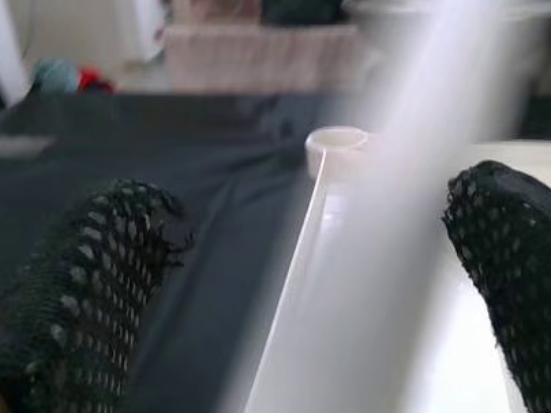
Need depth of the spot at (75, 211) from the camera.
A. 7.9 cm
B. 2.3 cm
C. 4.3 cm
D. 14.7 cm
A.
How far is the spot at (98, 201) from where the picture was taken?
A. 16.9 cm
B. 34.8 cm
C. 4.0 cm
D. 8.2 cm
D.
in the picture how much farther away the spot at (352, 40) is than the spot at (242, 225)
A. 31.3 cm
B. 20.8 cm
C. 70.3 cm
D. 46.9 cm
C.
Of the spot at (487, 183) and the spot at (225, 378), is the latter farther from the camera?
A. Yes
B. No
A.
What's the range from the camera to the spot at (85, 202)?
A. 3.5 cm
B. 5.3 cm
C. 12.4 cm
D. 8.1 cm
D.
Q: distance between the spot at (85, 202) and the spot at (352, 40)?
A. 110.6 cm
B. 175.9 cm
A.
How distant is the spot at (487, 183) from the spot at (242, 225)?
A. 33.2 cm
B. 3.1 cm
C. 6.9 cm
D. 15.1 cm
A.
